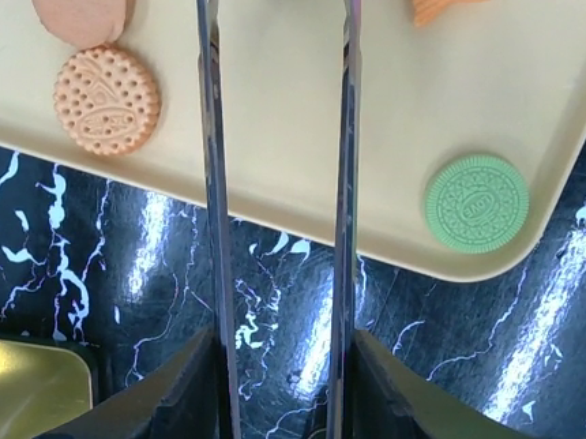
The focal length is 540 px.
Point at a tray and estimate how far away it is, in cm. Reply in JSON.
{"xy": [506, 77], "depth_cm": 22.5}
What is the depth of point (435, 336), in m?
0.271
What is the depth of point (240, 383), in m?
0.294
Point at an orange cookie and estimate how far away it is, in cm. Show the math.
Pixel: (106, 94)
Opposite edges: (67, 62), (145, 140)
Apparent size = √((145 − 67)² + (140 − 62)²) = 110 px
Real size ≈ 4.8 cm
Distance from the camera = focal length × real size / apparent size = 540 × 4.8 / 110 = 23.6 cm
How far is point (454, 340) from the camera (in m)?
0.270
